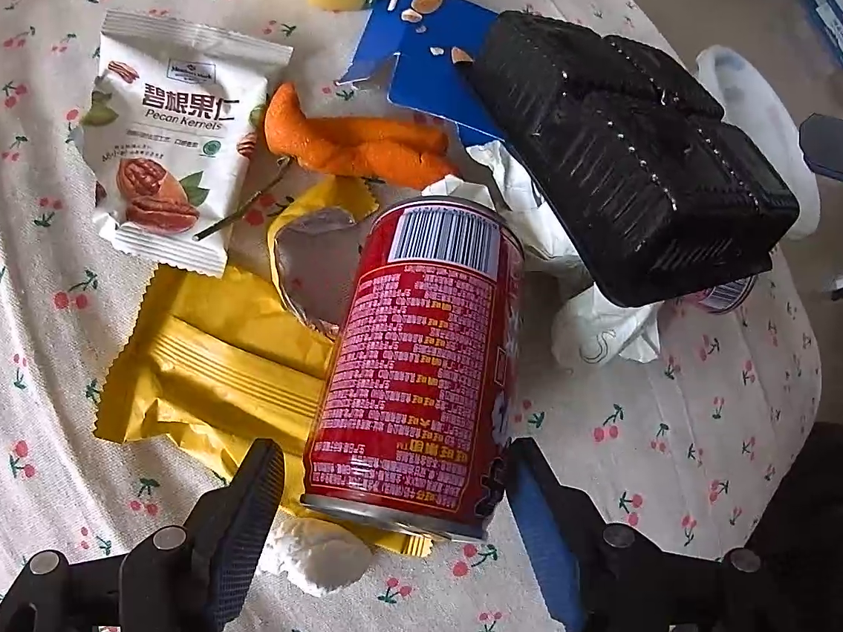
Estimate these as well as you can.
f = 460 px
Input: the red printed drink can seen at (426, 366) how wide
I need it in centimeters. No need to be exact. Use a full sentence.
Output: The red printed drink can seen at (426, 366) is roughly 4 centimeters across.
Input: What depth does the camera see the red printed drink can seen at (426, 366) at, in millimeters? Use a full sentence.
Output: The distance between the lens and the red printed drink can seen at (426, 366) is 95 millimeters.
